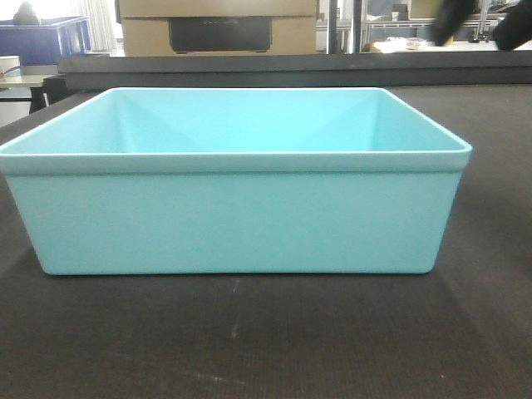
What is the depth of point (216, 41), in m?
1.018
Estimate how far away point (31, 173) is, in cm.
27.0
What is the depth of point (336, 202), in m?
0.281
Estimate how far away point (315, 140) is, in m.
0.498
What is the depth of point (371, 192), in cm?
27.8
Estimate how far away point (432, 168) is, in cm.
26.8
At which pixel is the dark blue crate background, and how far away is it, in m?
(42, 43), 0.317 m
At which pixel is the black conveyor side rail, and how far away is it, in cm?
(452, 69), 99.9 cm
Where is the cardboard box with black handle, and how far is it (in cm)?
(150, 27), 101.1 cm
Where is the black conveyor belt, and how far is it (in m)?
(462, 327), 0.261 m
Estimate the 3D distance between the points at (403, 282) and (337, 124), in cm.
23.9
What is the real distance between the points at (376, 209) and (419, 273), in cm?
6.6
